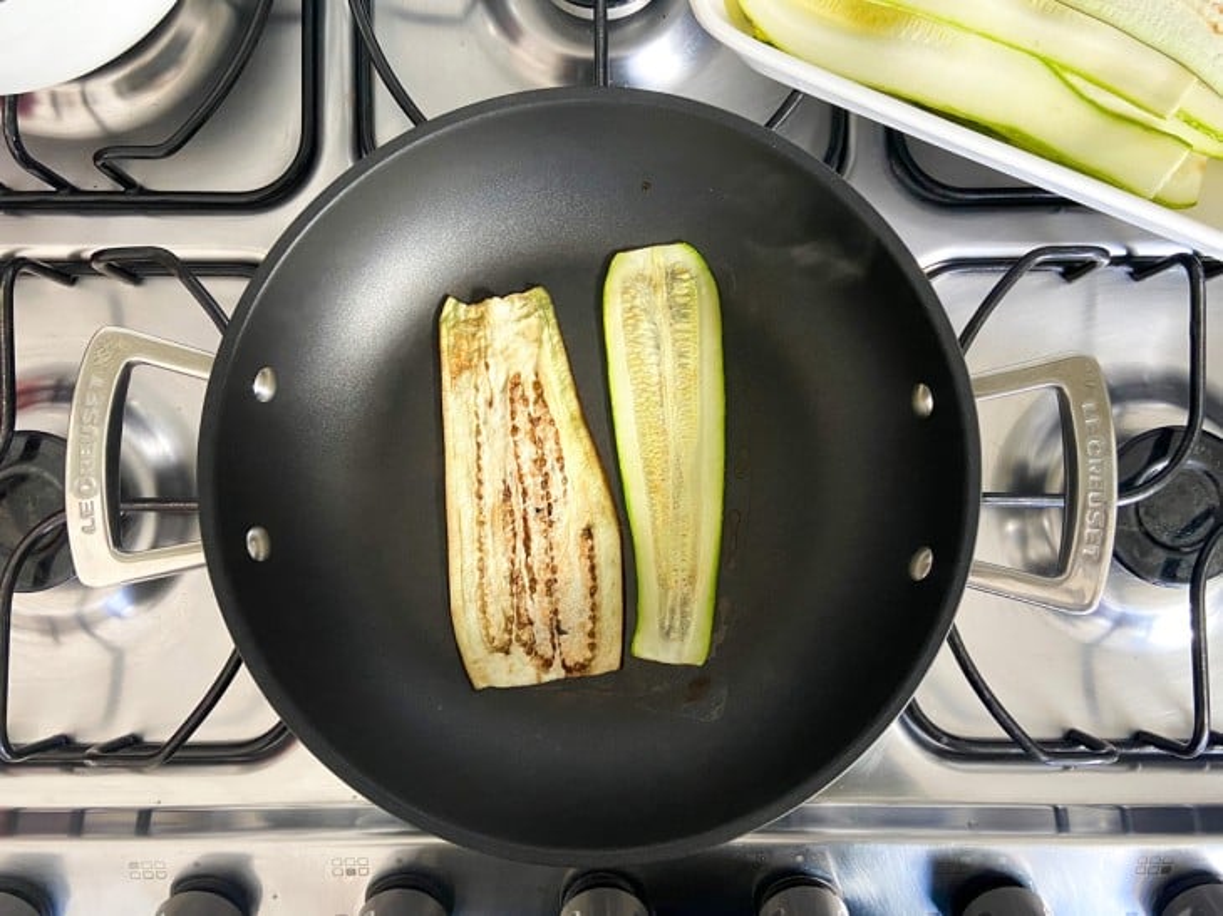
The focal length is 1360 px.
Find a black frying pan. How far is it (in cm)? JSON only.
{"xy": [783, 478], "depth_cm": 60.4}
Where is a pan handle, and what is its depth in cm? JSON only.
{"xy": [101, 446], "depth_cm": 52.3}
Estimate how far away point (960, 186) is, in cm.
58.3
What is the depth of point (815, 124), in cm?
59.1
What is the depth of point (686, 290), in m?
0.602
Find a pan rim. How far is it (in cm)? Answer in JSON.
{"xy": [587, 851], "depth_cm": 52.7}
